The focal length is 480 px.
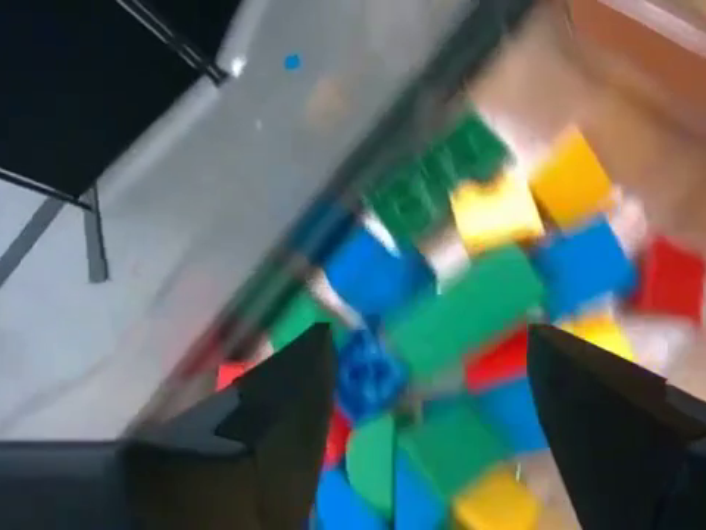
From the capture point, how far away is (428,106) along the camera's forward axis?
0.796 feet

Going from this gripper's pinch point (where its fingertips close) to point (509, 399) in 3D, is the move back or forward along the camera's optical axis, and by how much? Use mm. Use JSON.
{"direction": "forward", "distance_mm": 75}

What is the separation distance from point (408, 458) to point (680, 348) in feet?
0.400

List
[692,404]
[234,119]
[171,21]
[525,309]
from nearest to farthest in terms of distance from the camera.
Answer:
[692,404], [525,309], [171,21], [234,119]

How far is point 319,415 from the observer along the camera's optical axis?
8.8 centimetres

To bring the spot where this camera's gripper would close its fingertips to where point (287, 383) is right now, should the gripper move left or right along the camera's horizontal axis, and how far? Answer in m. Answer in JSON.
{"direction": "left", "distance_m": 0.029}

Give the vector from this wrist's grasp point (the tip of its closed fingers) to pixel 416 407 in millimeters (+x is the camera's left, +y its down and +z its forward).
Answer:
(-7, 37, 81)

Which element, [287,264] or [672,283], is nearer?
[672,283]

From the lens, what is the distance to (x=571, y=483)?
8.3cm

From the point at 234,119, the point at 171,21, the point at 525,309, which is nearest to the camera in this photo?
the point at 525,309

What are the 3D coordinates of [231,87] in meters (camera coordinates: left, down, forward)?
(0.328, -0.484, 1.330)

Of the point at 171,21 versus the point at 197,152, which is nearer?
the point at 171,21

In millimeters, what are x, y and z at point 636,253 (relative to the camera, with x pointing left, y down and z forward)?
(-113, -4, 181)

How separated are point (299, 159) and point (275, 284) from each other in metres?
1.046

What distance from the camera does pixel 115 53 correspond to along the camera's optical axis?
1149 mm

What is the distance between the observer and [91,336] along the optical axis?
1337 mm

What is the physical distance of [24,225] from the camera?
4.825ft

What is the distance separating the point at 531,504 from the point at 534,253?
103mm

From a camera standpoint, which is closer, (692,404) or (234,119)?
(692,404)

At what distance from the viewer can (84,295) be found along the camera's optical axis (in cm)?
136.8

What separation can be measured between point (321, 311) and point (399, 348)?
0.047 meters

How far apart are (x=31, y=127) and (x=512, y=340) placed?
1.321 metres

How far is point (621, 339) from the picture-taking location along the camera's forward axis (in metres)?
0.171

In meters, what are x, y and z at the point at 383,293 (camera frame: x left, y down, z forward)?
(-0.013, 0.012, 0.206)

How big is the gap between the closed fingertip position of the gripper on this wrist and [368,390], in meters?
0.093

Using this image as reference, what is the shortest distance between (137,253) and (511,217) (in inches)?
52.10

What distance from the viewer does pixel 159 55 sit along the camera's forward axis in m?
1.212
